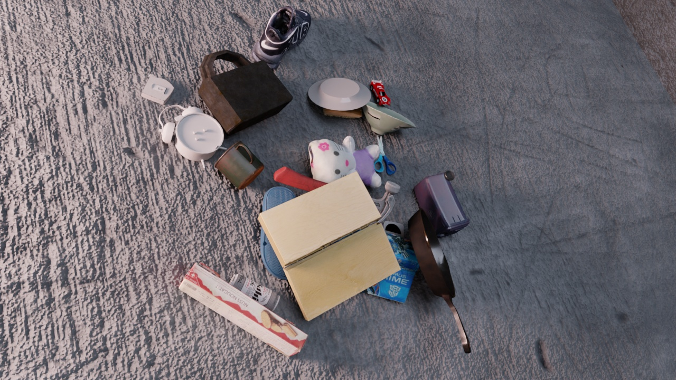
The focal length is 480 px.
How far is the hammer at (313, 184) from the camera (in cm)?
116.7
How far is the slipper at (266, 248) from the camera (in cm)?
110.0
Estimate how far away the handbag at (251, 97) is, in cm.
118.4
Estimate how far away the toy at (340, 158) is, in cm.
123.7
